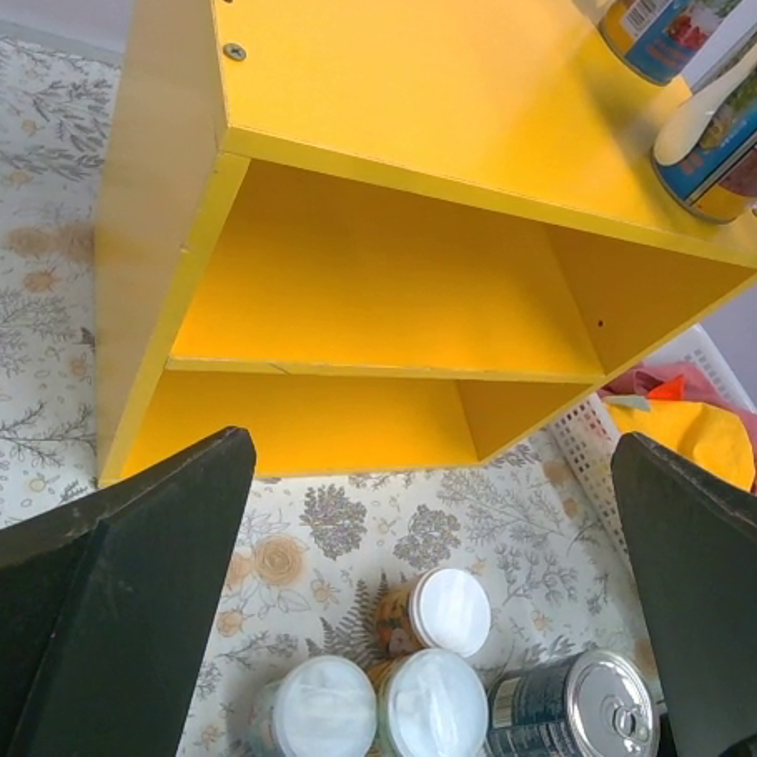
Query: With pixel rows counted downward from the top edge, which has the smaller row number, the plastic lid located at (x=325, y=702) or the tall can located at (x=676, y=0)?
a) the tall can b) the plastic lid
Result: a)
Query: Which would a vertical shutter slit moving right-to-left across the frame expose last, the grey-lidded can located at (x=583, y=706) or the plastic lid?
a) the grey-lidded can b) the plastic lid
Result: b)
Query: If this photo were mirrored horizontally, on which side of the gripper would the plastic lid appear, left or right?
a) right b) left
Result: a)
Query: Which side should I shove the grey-lidded can located at (x=583, y=706) from, right or left, so it slides out of the frame across the more distant side edge?
a) left b) right
Result: b)
